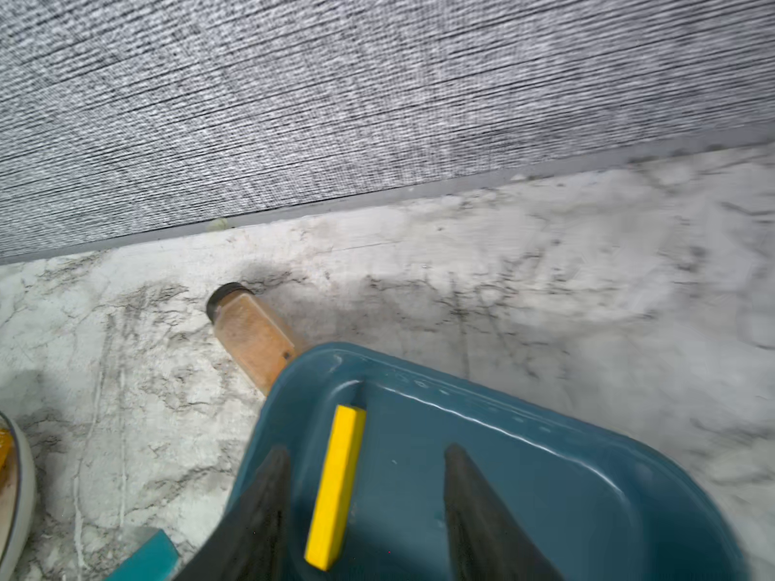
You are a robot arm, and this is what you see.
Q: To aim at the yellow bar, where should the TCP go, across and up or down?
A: left: 0.022 m / down: 0.122 m
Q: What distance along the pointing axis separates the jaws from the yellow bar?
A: 0.074 m
